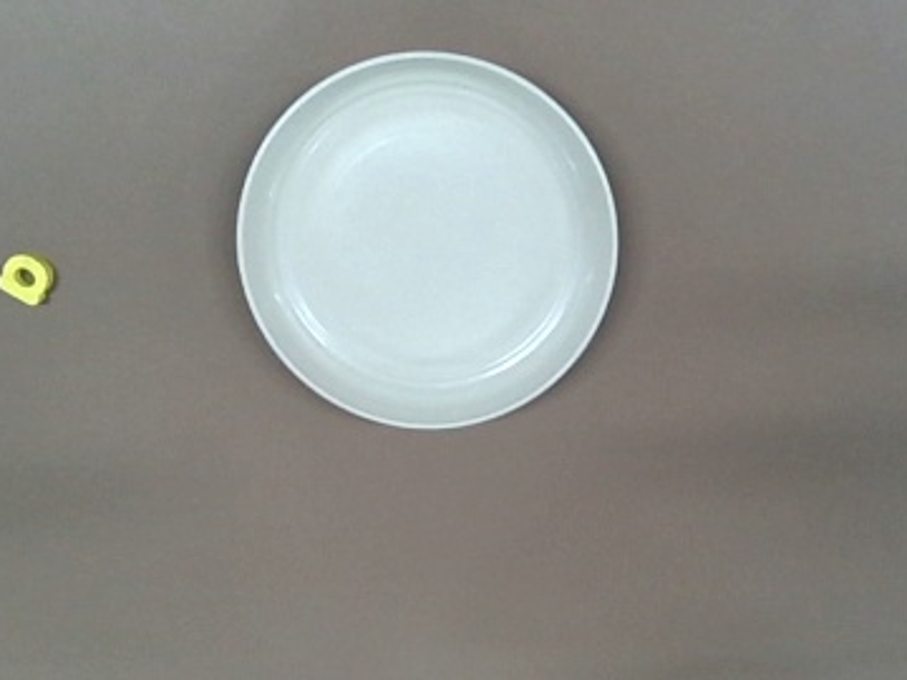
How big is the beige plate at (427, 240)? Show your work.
Real size ~ 20.0 cm
Edges: (235, 241), (618, 241)
Size in the image = 618 - 235 = 383 px
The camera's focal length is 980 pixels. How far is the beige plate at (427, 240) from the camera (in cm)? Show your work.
Distance = focal length * real size / size in the image = 980 * 20.0 / 383 = 51.2 cm
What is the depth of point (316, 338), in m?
0.538
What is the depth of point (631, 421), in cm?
56.0
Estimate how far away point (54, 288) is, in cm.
54.1
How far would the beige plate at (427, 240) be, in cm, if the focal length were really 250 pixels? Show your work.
Distance = focal length * real size / size in the image = 250 * 20.0 / 383 = 13.1 cm
